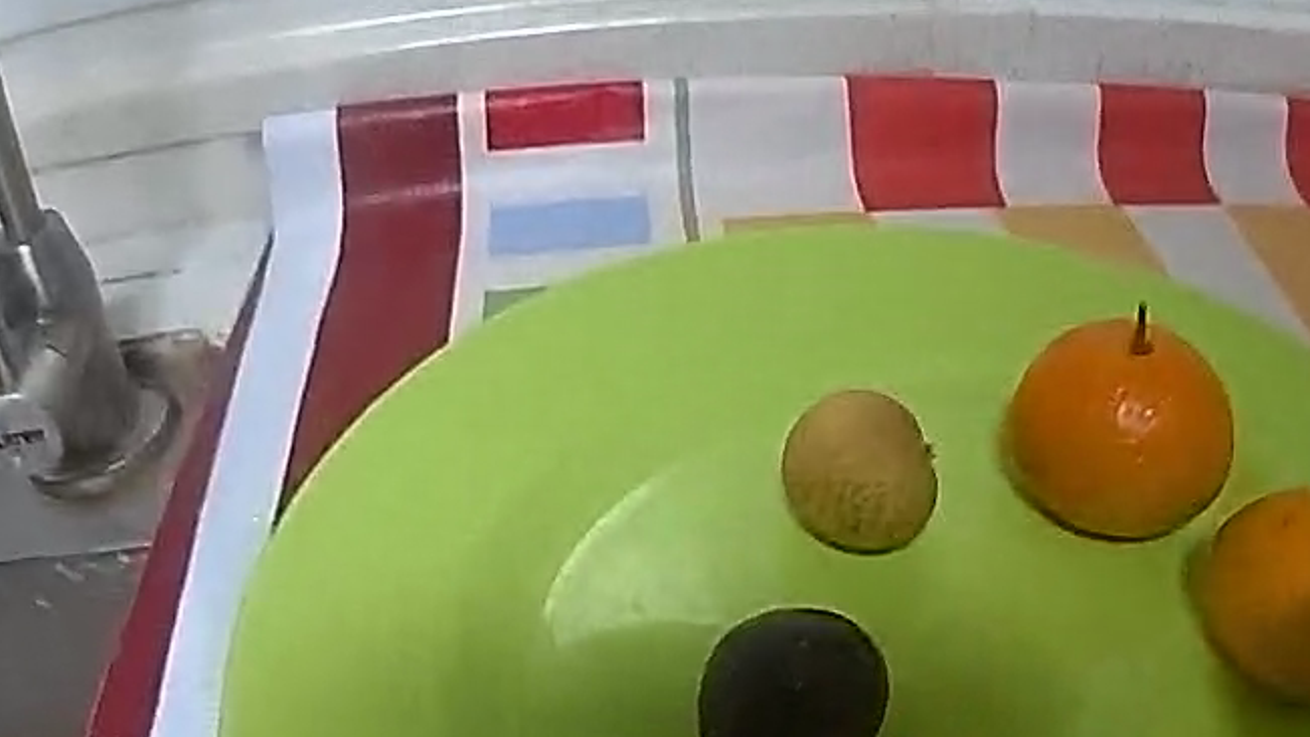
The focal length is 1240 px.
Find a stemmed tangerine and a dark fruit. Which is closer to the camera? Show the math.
Stemmed tangerine: pixel (1121, 425), depth ≈ 20.3 cm
Dark fruit: pixel (793, 693), depth ≈ 16.9 cm
Compare the depths: 16.9 < 20.3
Closer to the camera: dark fruit
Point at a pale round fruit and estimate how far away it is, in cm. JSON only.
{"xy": [860, 472], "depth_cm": 20.4}
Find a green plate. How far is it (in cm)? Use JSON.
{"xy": [417, 637], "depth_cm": 18.9}
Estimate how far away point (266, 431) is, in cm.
24.6
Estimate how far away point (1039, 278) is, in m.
0.259
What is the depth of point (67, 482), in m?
0.252
